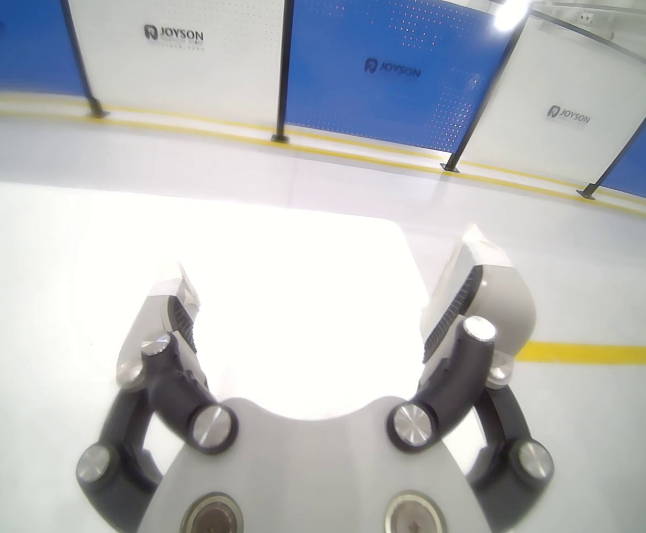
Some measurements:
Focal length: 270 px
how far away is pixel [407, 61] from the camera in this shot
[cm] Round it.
91 cm
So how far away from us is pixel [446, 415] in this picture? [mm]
66 mm
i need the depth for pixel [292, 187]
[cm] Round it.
103 cm
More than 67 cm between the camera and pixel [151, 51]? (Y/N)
Y
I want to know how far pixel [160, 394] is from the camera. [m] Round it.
0.07 m
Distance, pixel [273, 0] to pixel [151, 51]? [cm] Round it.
52 cm
